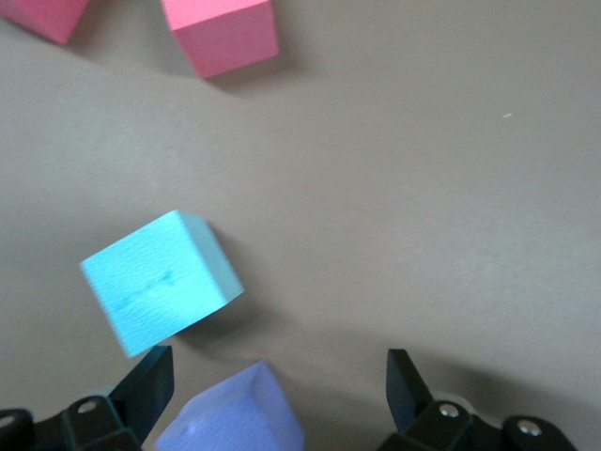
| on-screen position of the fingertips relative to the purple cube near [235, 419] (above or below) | Above |
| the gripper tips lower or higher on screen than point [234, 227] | Lower |
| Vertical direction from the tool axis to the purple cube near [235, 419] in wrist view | Down |
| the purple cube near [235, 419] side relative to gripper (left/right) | Left |
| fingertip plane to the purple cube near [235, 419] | 0.02 m |
